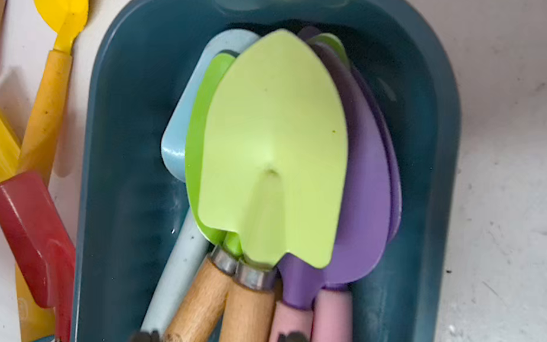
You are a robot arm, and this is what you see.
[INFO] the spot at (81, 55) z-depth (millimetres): 290
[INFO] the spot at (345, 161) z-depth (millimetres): 170
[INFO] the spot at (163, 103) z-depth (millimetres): 230
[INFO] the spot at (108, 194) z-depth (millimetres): 210
